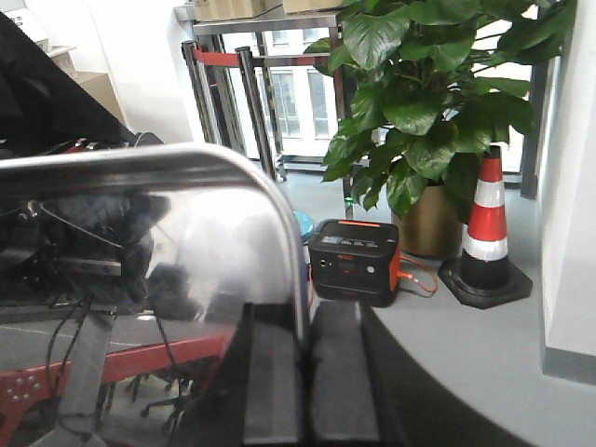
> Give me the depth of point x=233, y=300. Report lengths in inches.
6.1 inches
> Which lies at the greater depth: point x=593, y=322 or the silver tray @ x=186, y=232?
point x=593, y=322
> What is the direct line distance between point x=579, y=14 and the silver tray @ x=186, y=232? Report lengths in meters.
1.428 meters
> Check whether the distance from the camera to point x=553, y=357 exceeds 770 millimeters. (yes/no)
yes
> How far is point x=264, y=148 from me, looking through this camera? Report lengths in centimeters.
195.2 centimeters
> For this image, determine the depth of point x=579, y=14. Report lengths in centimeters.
123.1 centimeters
